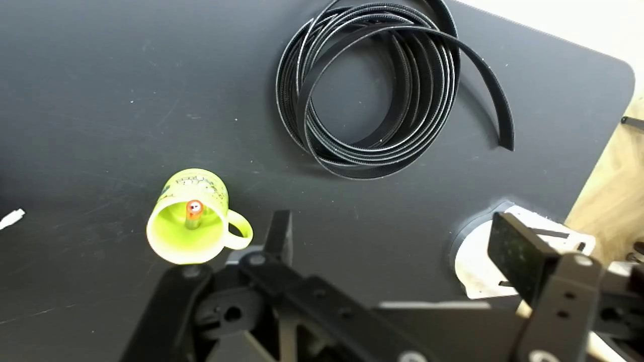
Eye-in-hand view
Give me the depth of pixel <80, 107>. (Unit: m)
I'd estimate 0.428 meters.
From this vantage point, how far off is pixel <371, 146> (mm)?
Its depth is about 503 millimeters.
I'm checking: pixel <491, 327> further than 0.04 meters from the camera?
yep
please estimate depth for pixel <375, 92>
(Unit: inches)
Roughly 19.5 inches.
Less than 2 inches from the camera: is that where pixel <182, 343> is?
nope
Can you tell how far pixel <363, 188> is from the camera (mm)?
The camera is 552 millimeters from pixel <363, 188>.
